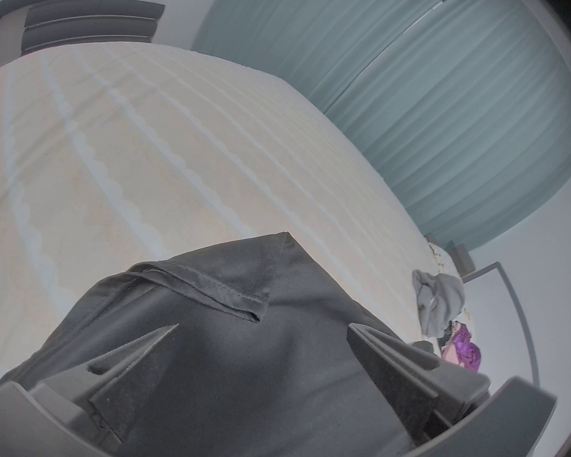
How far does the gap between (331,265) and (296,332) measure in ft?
0.38

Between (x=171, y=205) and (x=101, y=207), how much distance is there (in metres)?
0.06

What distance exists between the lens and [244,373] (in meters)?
0.10

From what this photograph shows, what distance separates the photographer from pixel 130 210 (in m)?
0.12

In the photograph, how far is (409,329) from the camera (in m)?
0.31

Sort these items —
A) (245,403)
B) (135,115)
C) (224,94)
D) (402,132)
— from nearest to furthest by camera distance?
(245,403) < (135,115) < (224,94) < (402,132)

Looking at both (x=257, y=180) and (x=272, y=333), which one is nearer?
(x=272, y=333)

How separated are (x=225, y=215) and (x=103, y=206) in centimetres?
11.1

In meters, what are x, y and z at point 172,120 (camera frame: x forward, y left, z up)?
(0.196, 0.146, 0.148)

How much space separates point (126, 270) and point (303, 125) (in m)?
0.59

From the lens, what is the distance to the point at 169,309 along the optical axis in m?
0.09

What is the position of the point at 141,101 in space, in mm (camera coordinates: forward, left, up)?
(177, 195, 185)

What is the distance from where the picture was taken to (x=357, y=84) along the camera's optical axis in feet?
3.54

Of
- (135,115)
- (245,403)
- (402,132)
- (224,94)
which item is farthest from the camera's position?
(402,132)

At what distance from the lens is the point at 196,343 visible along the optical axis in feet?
0.31

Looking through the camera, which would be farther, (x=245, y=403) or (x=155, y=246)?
(x=155, y=246)

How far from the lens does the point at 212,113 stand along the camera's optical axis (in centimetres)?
25.9

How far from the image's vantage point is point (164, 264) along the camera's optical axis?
99 mm

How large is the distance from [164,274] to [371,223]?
449mm

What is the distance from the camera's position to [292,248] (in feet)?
0.61

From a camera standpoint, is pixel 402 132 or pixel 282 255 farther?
pixel 402 132

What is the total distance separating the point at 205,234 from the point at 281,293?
0.281ft

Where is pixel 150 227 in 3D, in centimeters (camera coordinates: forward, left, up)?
(12.1, 10.7, 0.3)
